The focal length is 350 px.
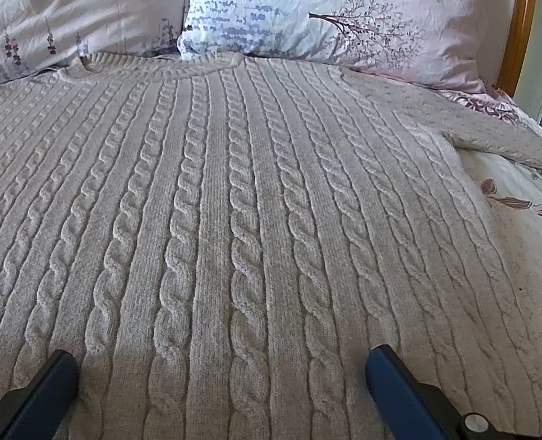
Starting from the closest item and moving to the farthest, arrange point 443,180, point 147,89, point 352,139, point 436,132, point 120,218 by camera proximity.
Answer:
point 120,218
point 443,180
point 352,139
point 436,132
point 147,89

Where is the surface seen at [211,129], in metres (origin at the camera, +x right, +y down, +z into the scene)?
(-0.039, -0.061, 0.225)

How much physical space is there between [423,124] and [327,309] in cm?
22.5

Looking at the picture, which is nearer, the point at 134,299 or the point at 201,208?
the point at 134,299

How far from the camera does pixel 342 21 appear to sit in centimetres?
35.7

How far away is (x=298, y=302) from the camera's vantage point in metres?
0.122

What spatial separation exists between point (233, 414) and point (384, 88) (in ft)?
1.154

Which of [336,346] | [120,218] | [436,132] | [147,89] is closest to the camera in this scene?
[336,346]

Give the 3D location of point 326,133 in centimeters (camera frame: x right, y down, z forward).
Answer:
(3.9, -6.0, 23.4)

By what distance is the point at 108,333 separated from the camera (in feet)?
0.335

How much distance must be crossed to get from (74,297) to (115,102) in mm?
208

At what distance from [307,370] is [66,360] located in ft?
0.251

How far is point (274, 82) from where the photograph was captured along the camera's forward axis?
312 mm

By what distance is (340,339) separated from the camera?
11.3 centimetres

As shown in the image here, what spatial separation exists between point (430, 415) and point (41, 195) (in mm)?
197

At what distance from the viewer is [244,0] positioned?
34.8cm

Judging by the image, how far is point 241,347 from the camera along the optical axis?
0.349 feet

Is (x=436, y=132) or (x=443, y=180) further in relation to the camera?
(x=436, y=132)

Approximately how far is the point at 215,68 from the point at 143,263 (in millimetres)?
279

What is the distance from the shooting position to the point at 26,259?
121mm

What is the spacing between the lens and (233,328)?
111 mm

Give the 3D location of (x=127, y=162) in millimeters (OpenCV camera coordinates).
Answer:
(-82, -35, 186)
